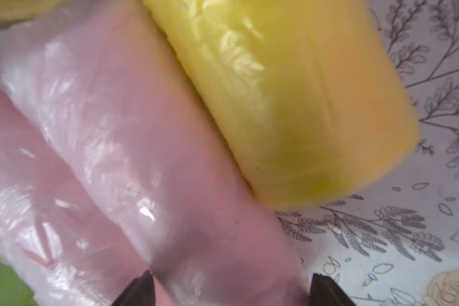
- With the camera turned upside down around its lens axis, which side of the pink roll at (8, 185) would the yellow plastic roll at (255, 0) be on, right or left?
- left
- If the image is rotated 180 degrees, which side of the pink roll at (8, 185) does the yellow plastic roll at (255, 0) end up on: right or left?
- left
